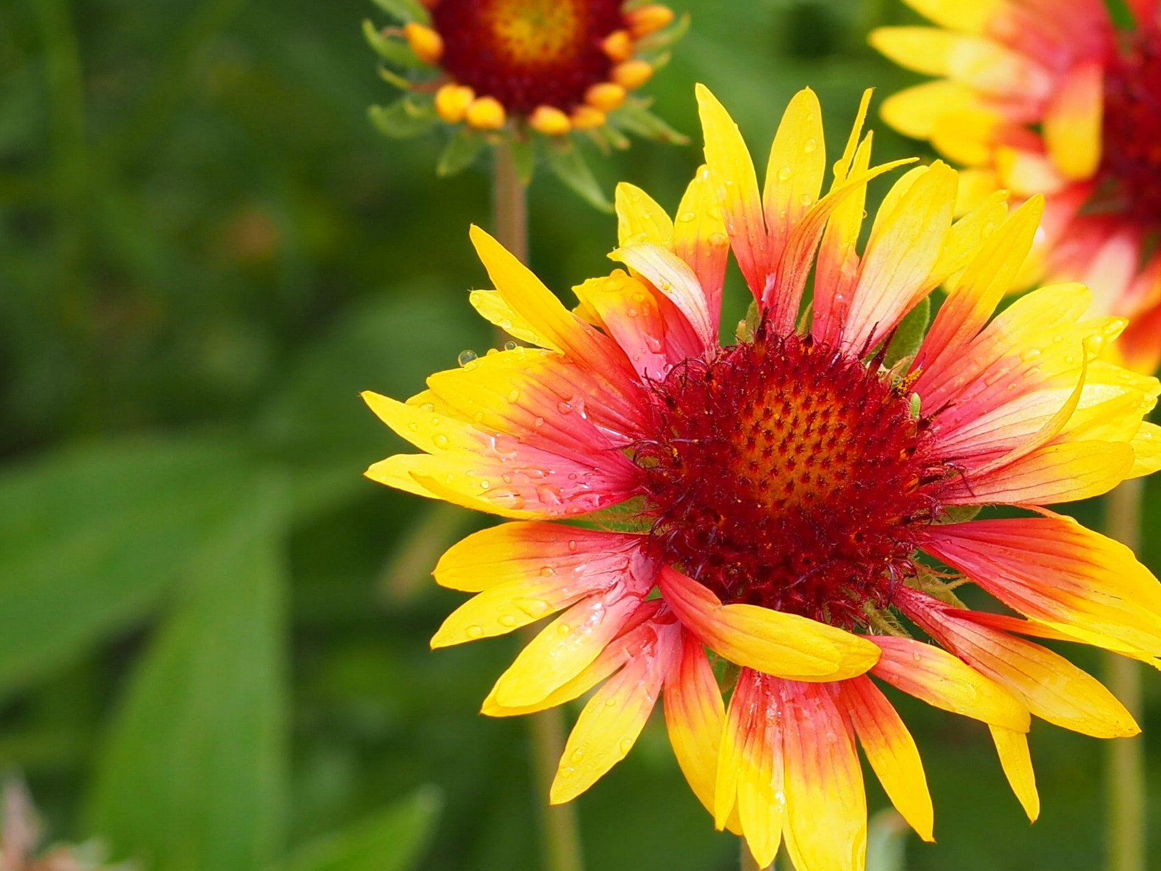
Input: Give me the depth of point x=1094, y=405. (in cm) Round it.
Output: About 22 centimetres.
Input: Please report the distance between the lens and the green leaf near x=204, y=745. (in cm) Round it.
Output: About 33 centimetres.
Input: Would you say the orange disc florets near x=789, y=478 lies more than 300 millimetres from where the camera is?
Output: No.
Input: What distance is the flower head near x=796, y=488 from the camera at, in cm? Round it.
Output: The camera is 22 centimetres from the flower head near x=796, y=488.
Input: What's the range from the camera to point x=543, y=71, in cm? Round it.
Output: 23 centimetres from the camera.
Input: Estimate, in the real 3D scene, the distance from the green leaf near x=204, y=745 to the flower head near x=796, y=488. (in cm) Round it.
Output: About 13 centimetres, straight-line.
